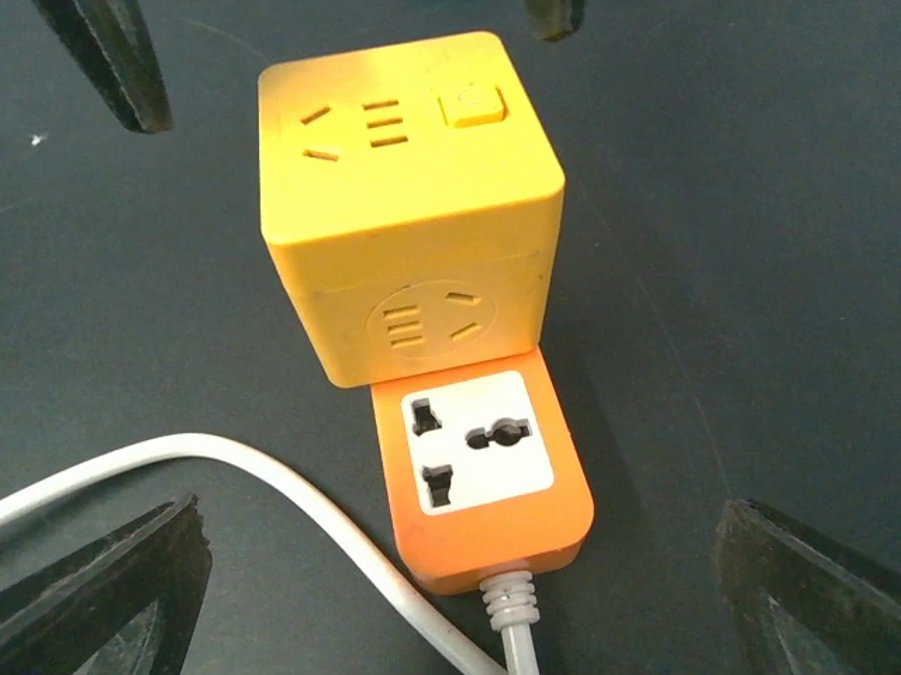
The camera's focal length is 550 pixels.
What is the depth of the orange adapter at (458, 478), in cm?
13.8
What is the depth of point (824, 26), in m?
0.280
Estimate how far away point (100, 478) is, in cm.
17.1
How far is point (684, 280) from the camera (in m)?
0.201
